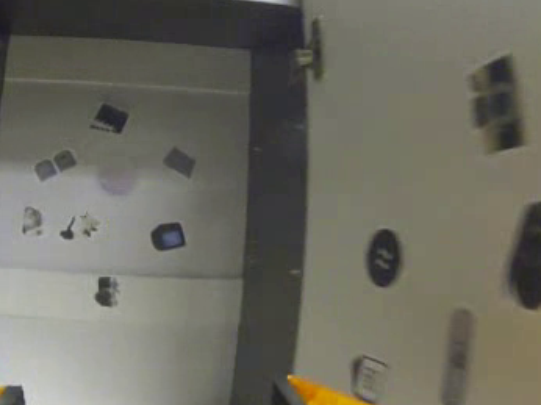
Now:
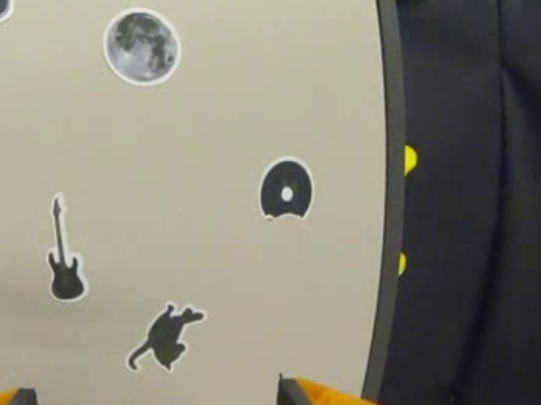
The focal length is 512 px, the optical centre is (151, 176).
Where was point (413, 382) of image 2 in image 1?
out of view
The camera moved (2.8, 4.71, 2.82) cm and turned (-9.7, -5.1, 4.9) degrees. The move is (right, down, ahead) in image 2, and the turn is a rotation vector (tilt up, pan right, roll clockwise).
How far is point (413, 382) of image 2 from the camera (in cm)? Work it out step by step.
Match in image 1: out of view, so can't triangulate
Estimated depth ≈ 97.8 cm
